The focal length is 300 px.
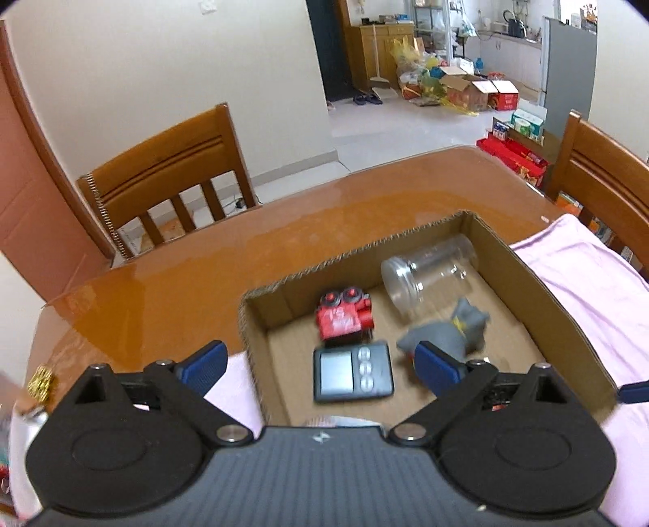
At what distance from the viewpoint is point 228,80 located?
145.5 centimetres

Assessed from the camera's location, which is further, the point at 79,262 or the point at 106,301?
the point at 79,262

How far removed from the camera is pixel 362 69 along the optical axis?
116.81 inches

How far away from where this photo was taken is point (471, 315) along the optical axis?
0.742 ft

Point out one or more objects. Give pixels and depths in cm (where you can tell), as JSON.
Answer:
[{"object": "grey toy", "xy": [454, 332], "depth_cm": 22.5}, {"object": "corrugated cardboard box", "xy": [523, 276], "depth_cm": 23.2}, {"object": "glossy varnished wooden table", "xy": [211, 243], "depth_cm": 44.1}, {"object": "clear smooth plastic jar", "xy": [429, 276]}, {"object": "shiny red plastic toy", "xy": [345, 318], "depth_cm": 26.6}, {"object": "soft pink cloth", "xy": [587, 292]}]

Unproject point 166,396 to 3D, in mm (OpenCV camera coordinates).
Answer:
(-43, 35, 72)

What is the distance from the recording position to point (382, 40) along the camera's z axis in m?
2.666

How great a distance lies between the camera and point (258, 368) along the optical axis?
223 millimetres

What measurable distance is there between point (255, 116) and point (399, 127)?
1294 mm

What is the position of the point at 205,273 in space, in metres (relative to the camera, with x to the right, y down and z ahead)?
(-0.160, 0.001, 0.399)

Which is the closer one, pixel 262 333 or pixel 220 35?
pixel 262 333

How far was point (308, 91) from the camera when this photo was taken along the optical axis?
1678mm

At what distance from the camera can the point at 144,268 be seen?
433mm

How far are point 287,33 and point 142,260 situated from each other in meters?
1.646

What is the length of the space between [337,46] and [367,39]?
496 millimetres

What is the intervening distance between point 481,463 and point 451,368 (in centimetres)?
5.8

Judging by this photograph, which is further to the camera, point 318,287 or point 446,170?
point 446,170

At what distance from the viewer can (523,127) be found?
1.286 metres
